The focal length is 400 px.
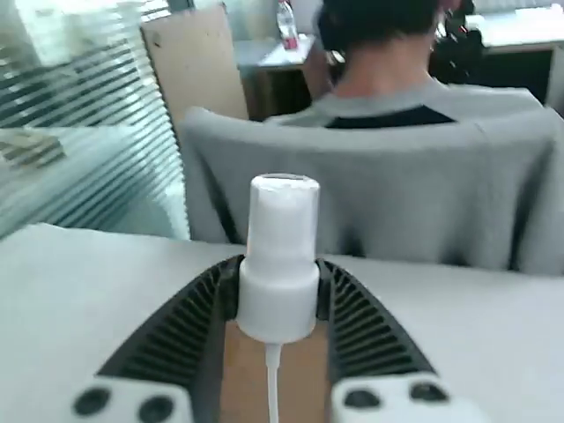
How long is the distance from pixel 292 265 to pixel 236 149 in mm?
411

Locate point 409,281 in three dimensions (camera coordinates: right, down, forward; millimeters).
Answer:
(150, 88, 503)

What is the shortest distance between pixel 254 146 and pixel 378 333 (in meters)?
0.43

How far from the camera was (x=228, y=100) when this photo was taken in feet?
4.81

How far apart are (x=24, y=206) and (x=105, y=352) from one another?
560 millimetres

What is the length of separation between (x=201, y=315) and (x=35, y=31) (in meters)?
1.08

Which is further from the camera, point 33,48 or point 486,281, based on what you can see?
point 33,48

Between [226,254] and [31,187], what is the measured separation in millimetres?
569

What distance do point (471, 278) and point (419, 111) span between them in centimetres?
23.1

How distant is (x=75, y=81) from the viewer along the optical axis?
3.321 ft

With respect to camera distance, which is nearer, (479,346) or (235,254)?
(479,346)

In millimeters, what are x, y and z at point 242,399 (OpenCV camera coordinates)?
(-48, 188, 400)

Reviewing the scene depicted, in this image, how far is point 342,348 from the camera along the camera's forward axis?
90 millimetres

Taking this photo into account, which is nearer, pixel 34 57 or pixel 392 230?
pixel 392 230

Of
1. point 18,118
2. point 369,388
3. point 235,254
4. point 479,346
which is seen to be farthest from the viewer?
point 18,118

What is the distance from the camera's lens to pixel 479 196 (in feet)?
1.48

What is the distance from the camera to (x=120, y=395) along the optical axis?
71 mm

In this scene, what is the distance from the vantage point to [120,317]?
1.670 feet

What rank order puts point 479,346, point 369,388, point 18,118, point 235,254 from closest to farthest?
point 369,388
point 479,346
point 235,254
point 18,118

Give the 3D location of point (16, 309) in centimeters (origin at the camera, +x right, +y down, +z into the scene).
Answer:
(-37.7, 13.5, 54.6)

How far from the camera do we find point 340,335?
9.5 centimetres

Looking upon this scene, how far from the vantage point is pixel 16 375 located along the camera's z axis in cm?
45.3

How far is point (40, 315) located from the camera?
20.92 inches
